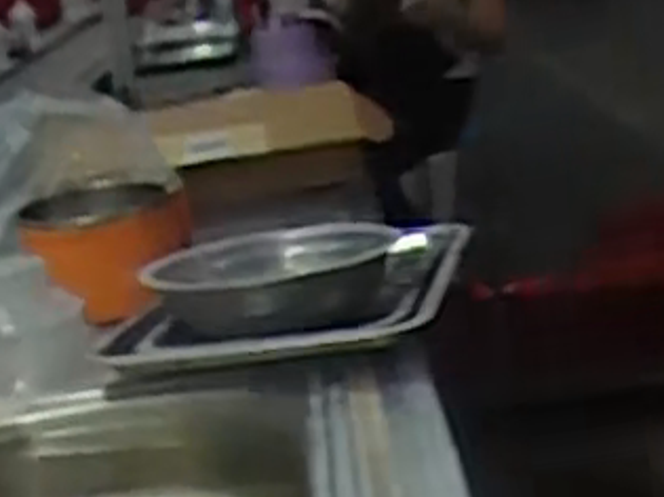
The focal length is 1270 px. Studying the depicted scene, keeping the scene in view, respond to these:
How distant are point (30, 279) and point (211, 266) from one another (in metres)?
0.149

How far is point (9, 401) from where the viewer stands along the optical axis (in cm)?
96.9

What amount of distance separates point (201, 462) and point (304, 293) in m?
0.156

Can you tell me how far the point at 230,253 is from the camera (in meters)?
1.056

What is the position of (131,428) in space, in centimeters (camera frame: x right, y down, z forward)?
(-14.7, 13.3, 94.3)

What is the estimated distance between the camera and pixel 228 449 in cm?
95.3

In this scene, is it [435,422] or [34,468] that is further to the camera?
[34,468]

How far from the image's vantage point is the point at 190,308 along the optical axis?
0.958m

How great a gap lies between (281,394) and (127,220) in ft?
0.928

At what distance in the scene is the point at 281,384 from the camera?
0.907 metres

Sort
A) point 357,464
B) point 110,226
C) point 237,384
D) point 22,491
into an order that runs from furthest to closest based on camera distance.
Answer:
1. point 110,226
2. point 22,491
3. point 237,384
4. point 357,464

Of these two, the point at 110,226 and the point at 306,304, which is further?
the point at 110,226

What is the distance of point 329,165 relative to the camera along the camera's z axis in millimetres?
1494

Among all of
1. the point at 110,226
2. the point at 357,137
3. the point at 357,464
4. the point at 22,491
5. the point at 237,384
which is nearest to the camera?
the point at 357,464

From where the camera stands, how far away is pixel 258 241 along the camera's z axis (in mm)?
1051

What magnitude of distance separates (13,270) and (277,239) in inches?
8.31

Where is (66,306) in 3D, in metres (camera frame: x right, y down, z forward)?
(-0.208, 0.046, 1.010)

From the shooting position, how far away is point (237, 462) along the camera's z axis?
96.0 cm

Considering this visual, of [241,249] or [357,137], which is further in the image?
[357,137]

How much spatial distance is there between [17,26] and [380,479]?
221.2cm

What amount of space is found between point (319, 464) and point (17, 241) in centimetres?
45.2

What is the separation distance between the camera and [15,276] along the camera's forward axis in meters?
1.001

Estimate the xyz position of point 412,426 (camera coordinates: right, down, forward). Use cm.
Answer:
(5.1, 11.3, 80.7)
